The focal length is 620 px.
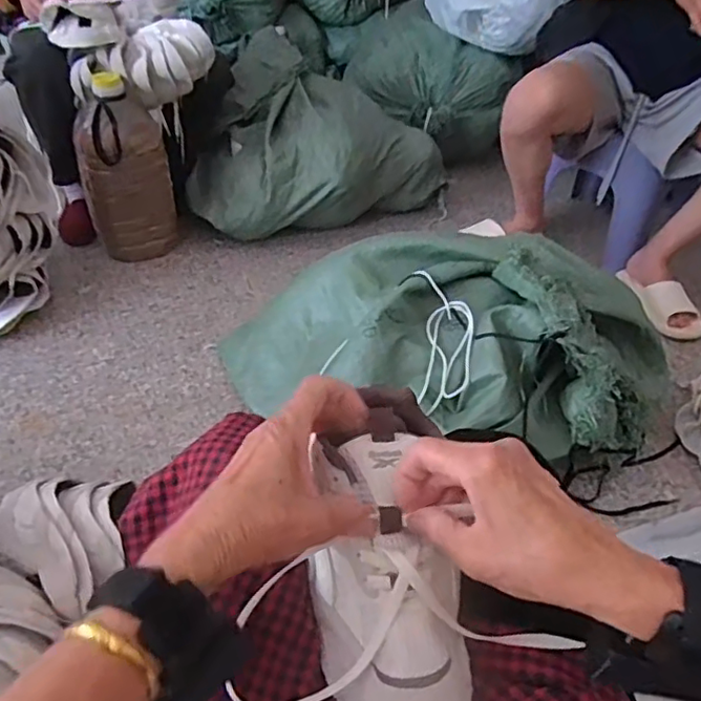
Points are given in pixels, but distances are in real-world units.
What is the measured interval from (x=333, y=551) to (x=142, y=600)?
15.3 cm

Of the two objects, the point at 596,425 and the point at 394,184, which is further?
the point at 394,184

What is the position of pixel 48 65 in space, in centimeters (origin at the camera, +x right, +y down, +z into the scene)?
(-63.9, -60.3, 131.7)

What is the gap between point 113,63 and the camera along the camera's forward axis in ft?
4.30

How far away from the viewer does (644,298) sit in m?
1.43

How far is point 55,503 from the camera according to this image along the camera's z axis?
30.37 inches

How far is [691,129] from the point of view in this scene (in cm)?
136.9

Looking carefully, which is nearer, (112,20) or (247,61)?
(112,20)

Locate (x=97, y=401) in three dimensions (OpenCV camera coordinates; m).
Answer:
(-0.457, 0.092, 1.122)

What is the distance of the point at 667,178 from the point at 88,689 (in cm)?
155.7

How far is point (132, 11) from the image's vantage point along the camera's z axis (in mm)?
1360

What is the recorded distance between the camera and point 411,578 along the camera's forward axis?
1.264ft

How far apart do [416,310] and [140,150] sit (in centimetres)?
76.7

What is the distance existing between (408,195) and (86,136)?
0.85 metres

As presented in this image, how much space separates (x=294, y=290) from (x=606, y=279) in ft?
1.80

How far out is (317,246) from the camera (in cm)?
161.2

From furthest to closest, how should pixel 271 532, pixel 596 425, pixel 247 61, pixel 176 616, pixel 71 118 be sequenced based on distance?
pixel 247 61, pixel 71 118, pixel 596 425, pixel 271 532, pixel 176 616

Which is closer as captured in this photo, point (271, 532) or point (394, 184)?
point (271, 532)

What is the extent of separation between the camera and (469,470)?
352mm

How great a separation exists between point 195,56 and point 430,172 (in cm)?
71.3

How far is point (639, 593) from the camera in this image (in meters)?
0.32

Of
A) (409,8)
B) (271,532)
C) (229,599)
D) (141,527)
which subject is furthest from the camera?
(409,8)

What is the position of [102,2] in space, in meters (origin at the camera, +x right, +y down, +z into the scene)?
(-0.533, -0.748, 1.337)
